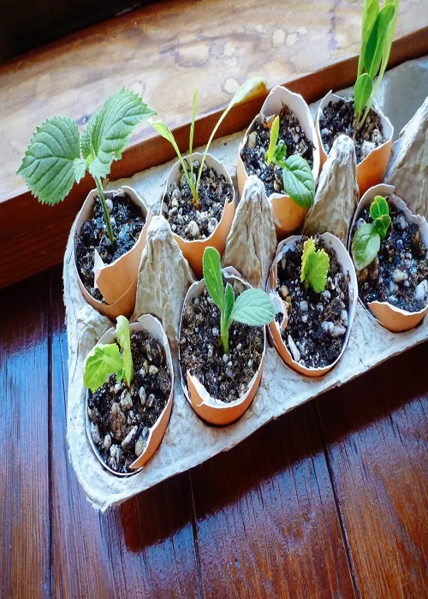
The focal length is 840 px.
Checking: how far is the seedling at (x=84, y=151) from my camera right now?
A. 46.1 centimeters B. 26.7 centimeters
B

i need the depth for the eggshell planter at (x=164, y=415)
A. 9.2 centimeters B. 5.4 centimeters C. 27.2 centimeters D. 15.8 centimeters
C

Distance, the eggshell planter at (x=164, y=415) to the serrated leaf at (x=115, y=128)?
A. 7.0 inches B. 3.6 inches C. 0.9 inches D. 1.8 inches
B

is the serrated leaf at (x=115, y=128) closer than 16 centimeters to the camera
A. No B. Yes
A

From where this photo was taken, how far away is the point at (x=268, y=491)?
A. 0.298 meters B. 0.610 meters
A

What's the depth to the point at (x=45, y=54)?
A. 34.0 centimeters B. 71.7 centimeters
A

